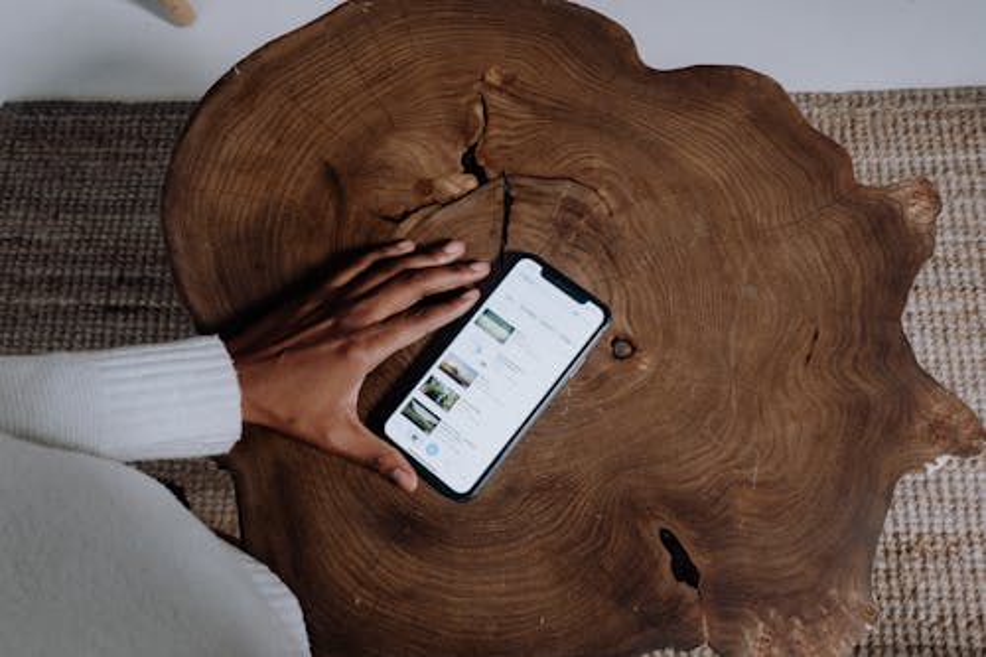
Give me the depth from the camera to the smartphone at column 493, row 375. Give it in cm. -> Depth: 93 centimeters.
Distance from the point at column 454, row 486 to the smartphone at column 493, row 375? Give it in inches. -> That's roughly 3 inches.
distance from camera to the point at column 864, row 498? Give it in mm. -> About 914 millimeters.
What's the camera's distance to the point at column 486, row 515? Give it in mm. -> Close to 909 millimeters.
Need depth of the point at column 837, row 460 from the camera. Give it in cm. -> The camera is 91 centimeters from the point at column 837, row 460.
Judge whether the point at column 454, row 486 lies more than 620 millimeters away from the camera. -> yes
